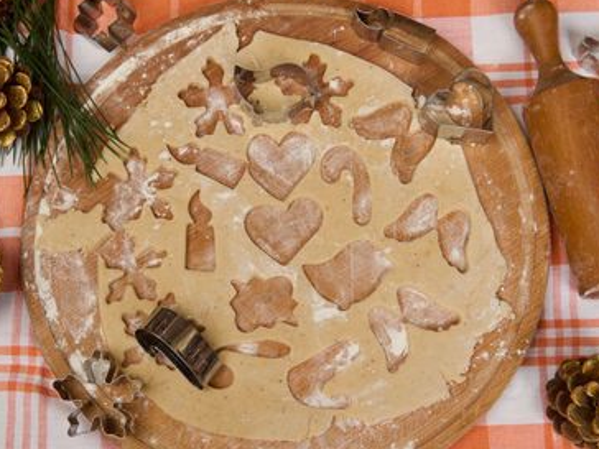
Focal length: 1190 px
Could you estimate how far the snowflake dough cutout near column 135, row 193 is from the camera?
Answer: About 747 mm.
What would you say the width of the star shaped cookie cutter near column 99, row 397 is?
Answer: 51 mm wide.
What is the distance between the star shaped cookie cutter near column 99, row 397 and the snowflake dough cutout near column 135, row 193, measured point to point?
Answer: roughly 128 mm
Before I do anything, I need to know how wide the snowflake dough cutout near column 135, row 193 is.
Answer: About 51 mm.
